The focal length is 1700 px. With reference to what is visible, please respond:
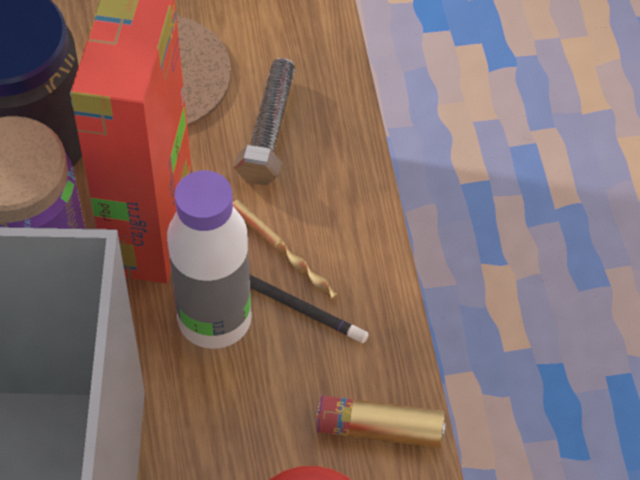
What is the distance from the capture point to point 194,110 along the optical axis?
1077 mm

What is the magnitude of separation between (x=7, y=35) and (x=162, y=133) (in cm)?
12.3

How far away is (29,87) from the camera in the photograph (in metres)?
0.970

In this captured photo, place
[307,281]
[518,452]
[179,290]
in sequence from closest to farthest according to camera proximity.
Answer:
[179,290]
[307,281]
[518,452]

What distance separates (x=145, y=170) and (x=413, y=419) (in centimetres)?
20.2

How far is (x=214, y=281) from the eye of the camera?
92.5cm

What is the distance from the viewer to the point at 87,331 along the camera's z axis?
2.972ft

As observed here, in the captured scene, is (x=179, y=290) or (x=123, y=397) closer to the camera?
(x=123, y=397)

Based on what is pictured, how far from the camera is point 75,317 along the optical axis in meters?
0.894

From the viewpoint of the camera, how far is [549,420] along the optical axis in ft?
5.444

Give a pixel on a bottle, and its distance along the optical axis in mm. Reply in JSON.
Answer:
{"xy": [209, 262], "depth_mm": 911}

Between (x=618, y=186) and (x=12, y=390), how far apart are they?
0.989 m

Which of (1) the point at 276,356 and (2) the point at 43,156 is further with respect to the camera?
(1) the point at 276,356

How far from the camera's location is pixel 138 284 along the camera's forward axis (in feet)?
3.319

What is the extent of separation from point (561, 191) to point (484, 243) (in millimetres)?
108

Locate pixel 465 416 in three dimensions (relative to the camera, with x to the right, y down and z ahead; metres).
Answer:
(0.143, 0.173, 1.661)

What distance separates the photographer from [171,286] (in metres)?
1.011

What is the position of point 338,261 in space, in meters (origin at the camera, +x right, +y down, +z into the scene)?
(0.011, 0.013, 1.021)

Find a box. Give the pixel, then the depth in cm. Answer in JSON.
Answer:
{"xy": [134, 128], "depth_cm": 88.2}
